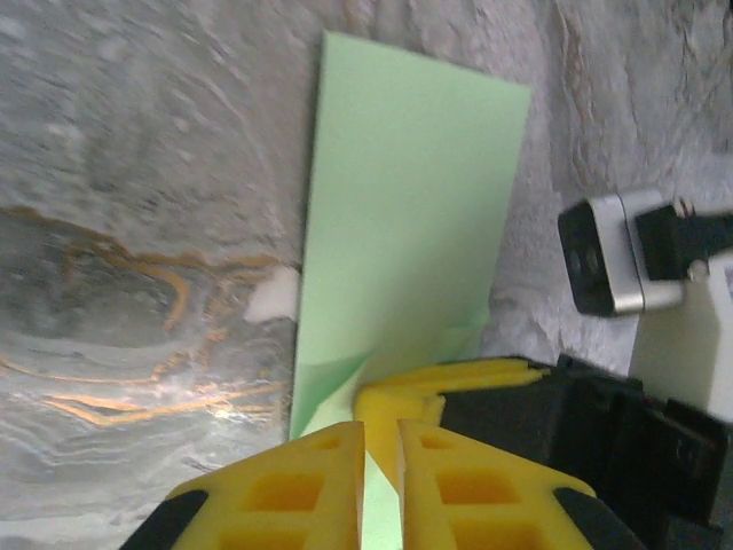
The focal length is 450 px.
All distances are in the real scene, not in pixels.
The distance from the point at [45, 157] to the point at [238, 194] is 0.040m.
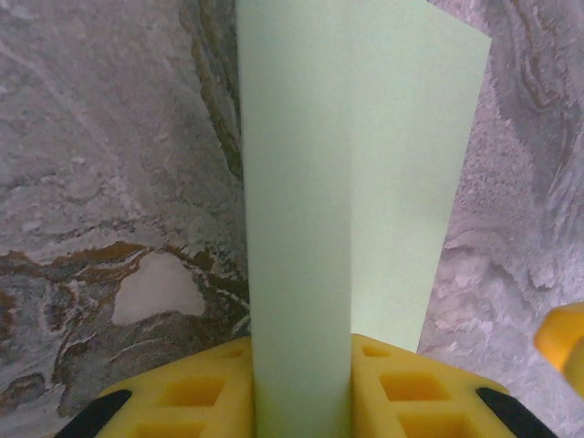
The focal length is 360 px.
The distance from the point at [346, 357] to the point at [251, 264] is 0.026m.
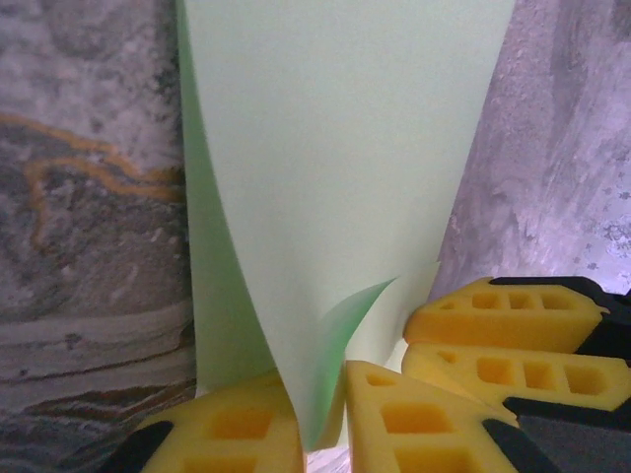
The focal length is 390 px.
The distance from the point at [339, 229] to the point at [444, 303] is 0.074m.
